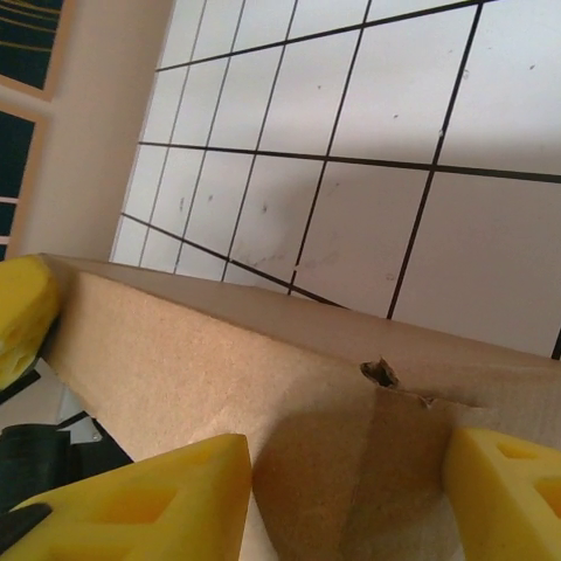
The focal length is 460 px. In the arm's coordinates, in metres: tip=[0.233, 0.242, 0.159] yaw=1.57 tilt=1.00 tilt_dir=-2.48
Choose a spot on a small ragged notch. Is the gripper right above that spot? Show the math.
Small ragged notch: at (379, 374)
Spot straight below the gripper: (351, 455)
Gap right in the picture ≈ 0.015 m
Gap up in the picture ≈ 0.015 m
Picture right, in the arm's axes = (cos(yaw), sin(yaw)) = (cos(1.57), sin(1.57)) = (0.001, 1.000)
Picture up, in the arm's axes = (-sin(yaw), cos(yaw)) = (-1.000, 0.001)
Move = gap right × picture right + gap up × picture up = 0.015 × (0.001, 1.000) + 0.015 × (-1.000, 0.001) = (-0.015, 0.015) m
Target = tip + move = (0.233, 0.242) + (-0.015, 0.015) = (0.218, 0.257) m
Length of the move = √((-0.015)² + 0.015²) = 0.021 m
Lined up (within 0.02 m)? 0.021 ≥ 0.02, so no
